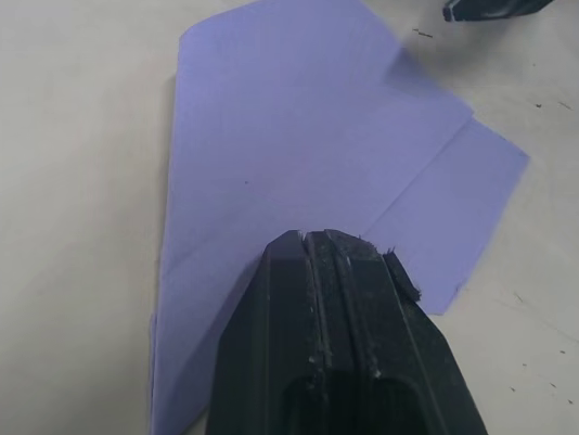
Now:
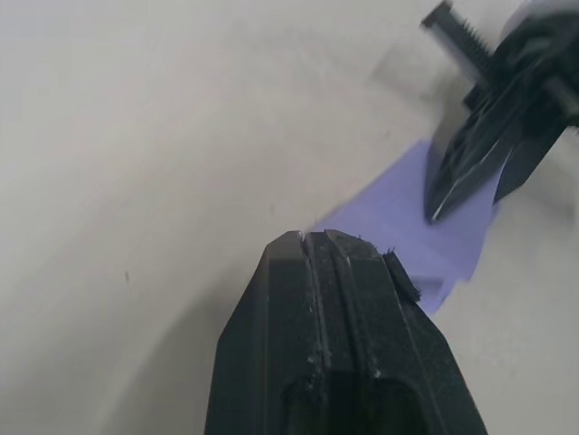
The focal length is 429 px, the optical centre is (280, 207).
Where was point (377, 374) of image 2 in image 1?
on the gripper
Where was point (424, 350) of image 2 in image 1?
on the gripper
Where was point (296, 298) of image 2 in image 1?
on the gripper
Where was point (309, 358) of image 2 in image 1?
on the gripper
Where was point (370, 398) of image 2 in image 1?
on the gripper
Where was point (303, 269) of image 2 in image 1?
on the gripper
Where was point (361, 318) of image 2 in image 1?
on the gripper
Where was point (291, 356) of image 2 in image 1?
on the gripper
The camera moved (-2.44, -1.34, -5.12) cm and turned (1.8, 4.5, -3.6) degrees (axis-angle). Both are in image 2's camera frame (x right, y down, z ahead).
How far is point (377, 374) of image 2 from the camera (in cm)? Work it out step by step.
In image 1: it moves with the camera, so can't triangulate
Depth by eye: about 5.5 cm
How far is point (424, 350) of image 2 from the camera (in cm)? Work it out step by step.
In image 1: it moves with the camera, so can't triangulate
Depth by eye: about 6.1 cm
